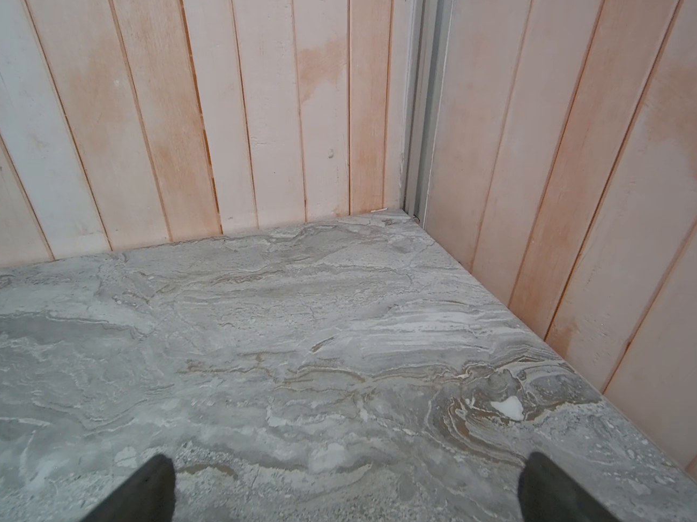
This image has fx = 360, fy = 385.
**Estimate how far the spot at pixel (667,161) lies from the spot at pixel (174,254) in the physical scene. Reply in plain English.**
About 46.6 centimeters apart.

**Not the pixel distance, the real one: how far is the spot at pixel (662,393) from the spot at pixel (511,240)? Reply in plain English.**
About 17.3 centimeters.

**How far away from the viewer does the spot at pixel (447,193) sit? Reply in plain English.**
Approximately 47.7 centimeters.

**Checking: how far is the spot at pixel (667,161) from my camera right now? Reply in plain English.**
Maybe 24.8 centimeters.

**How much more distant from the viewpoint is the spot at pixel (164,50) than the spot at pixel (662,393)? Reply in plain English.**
11.6 centimeters behind.

